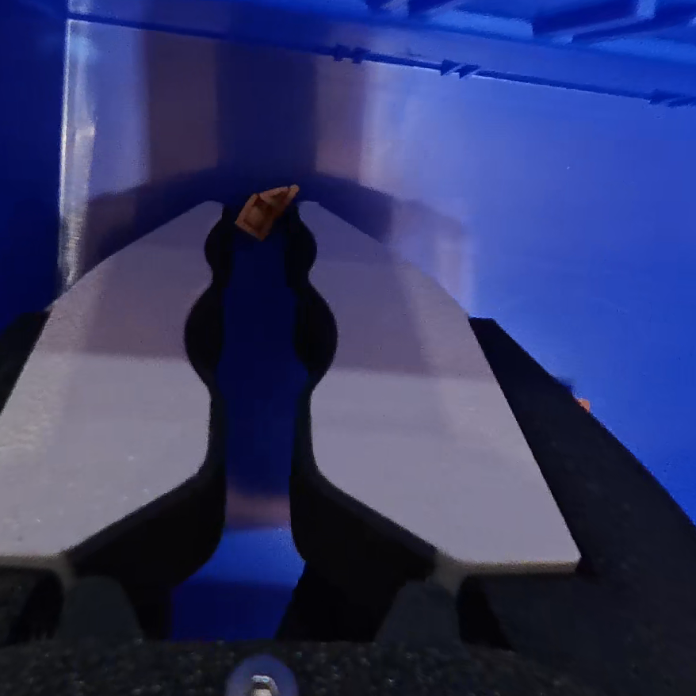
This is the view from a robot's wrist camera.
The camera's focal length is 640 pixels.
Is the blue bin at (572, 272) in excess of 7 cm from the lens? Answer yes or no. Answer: yes
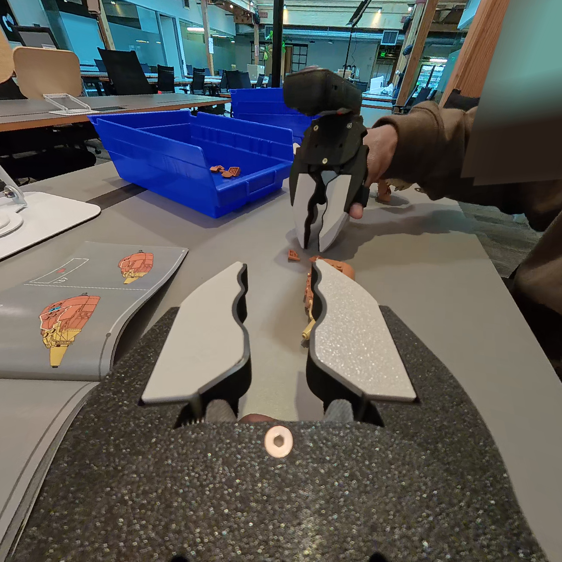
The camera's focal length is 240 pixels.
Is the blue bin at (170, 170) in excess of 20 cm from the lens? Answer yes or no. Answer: yes
